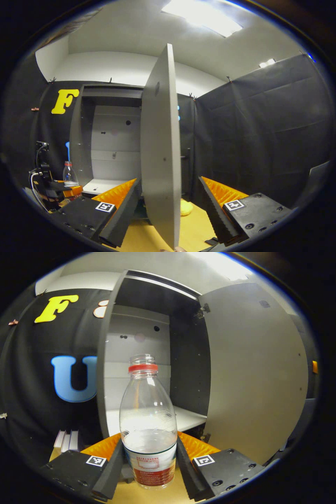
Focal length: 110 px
Question: Hey, which is nearer the camera, pixel (239, 354) or the open cabinet located at (145, 321)?
Options: the open cabinet located at (145, 321) | pixel (239, 354)
Answer: pixel (239, 354)

Question: Which one is farther, camera-wise: pixel (156, 424) or pixel (111, 423)?
Options: pixel (156, 424) | pixel (111, 423)
Answer: pixel (111, 423)

Question: How far away does pixel (139, 411) sit from the point where this was shot?
Options: 2.4 cm | 4.6 cm | 9.0 cm | 1.2 cm
Answer: 9.0 cm

Question: The open cabinet located at (145, 321) is how far from the bottle located at (148, 426)?
Options: 100.8 cm | 38.0 cm | 61.9 cm
Answer: 61.9 cm

Question: What's the camera depth reading for the bottle located at (148, 426)?
Options: 8.7 cm | 4.3 cm
Answer: 8.7 cm

Question: What distance separates pixel (165, 453) from the camera?
Options: 13.7 cm | 5.1 cm | 8.4 cm
Answer: 8.4 cm

